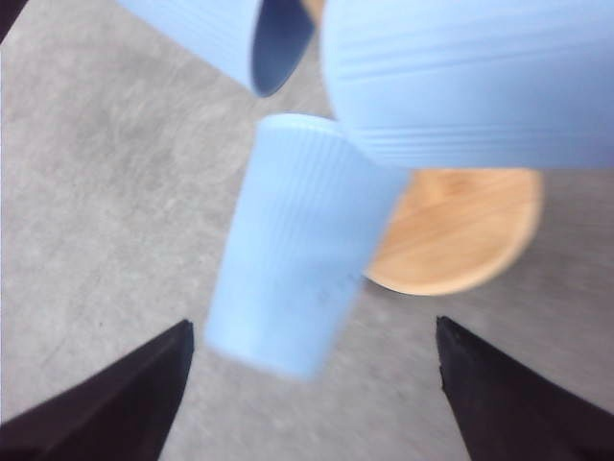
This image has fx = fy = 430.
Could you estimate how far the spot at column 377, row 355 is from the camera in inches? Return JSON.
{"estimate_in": 12.4}
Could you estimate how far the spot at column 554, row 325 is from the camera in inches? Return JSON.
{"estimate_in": 11.0}
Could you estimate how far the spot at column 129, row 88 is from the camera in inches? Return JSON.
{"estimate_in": 20.1}
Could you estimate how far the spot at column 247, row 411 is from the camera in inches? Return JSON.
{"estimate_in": 13.4}
